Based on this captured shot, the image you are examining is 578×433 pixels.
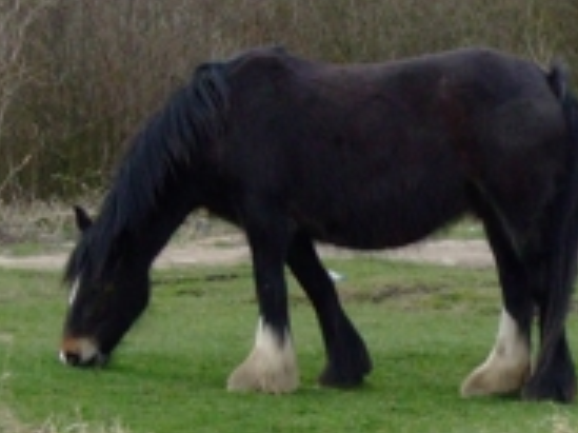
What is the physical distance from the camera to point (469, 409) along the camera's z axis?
12.4 m

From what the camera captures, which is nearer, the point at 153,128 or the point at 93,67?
the point at 153,128

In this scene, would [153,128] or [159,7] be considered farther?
[159,7]

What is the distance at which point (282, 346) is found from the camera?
12972mm

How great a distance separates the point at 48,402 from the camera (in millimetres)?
12320

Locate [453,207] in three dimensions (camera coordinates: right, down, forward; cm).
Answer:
(85, -5, 1305)

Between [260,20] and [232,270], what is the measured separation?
584 inches

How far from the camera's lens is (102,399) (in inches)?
489

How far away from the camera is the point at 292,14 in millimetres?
36094

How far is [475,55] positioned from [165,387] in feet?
7.74

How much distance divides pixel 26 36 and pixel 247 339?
18.5 meters

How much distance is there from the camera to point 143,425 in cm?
1162

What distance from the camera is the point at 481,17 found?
36357 millimetres

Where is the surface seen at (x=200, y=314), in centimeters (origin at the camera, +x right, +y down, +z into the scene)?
(-63, 71, 1820)

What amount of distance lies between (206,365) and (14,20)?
19.3 meters

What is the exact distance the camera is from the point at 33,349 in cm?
1478

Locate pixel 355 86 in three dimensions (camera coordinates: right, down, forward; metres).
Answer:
(0.35, -0.67, 13.11)

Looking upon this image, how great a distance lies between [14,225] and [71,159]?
24.0 ft

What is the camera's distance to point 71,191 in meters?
33.3

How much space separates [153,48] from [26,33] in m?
1.83

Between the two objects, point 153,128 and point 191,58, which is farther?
point 191,58
